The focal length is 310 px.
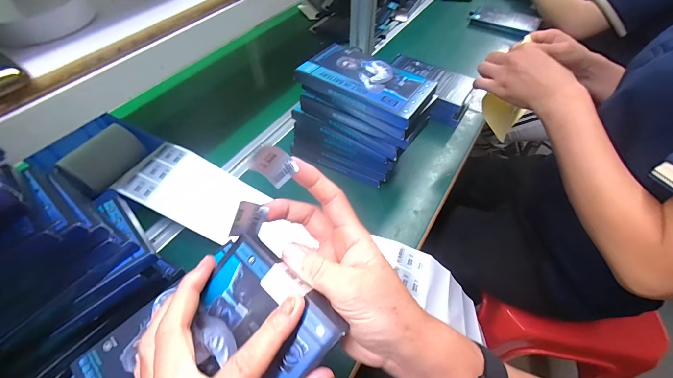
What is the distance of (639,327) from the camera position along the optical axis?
57.7 centimetres

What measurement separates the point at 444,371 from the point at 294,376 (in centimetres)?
10.2

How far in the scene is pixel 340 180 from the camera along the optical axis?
0.512 metres

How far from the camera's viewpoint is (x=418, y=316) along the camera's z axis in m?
0.209

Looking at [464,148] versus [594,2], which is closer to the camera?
[464,148]

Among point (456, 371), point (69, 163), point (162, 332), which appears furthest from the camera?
point (69, 163)

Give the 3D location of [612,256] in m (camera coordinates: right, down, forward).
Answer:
(0.298, 0.073, 0.331)

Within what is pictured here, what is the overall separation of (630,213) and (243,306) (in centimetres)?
37.8

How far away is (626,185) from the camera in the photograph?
1.051ft

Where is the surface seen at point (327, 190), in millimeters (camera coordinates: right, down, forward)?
(-7, 1, 233)

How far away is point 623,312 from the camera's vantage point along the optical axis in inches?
19.61

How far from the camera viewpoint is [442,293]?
0.413m

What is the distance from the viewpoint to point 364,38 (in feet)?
2.170

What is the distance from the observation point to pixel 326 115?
0.432 metres

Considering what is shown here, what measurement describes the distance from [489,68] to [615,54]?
1.898ft

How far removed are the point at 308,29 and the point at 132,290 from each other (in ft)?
2.370

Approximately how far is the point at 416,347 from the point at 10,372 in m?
0.339

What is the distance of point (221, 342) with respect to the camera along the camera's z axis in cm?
20.8

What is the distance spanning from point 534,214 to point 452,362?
44.1 cm

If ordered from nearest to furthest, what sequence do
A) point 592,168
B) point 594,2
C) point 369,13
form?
1. point 592,168
2. point 369,13
3. point 594,2

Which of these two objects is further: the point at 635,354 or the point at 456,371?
the point at 635,354

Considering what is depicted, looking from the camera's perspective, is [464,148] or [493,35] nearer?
[464,148]

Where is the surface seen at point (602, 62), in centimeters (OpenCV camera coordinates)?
(44.2, -21.1, 51.1)
